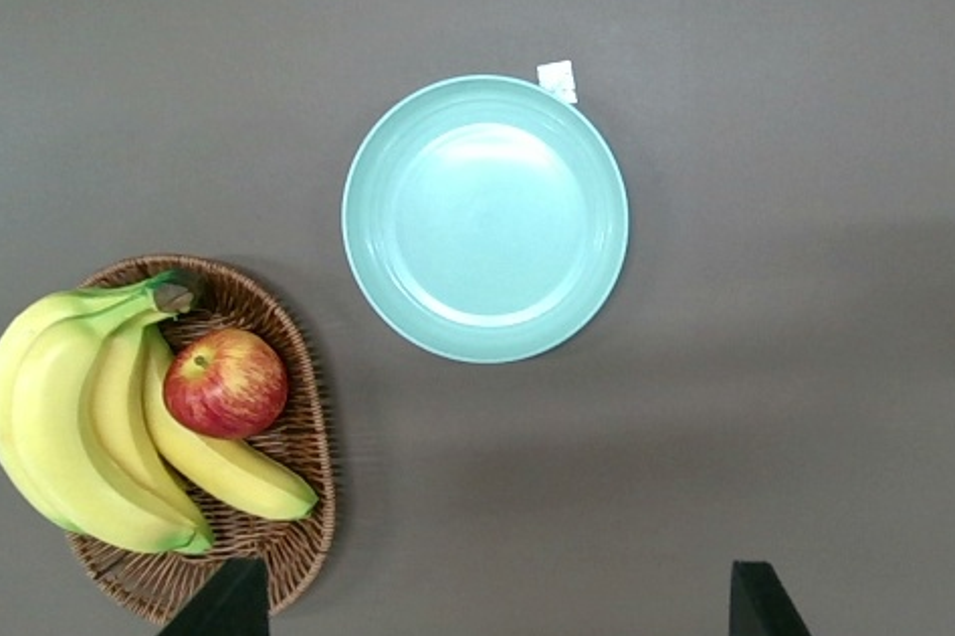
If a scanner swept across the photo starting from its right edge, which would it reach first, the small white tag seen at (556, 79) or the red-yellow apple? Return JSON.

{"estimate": "the small white tag"}

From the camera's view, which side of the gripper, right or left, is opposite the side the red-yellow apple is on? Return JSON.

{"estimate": "right"}

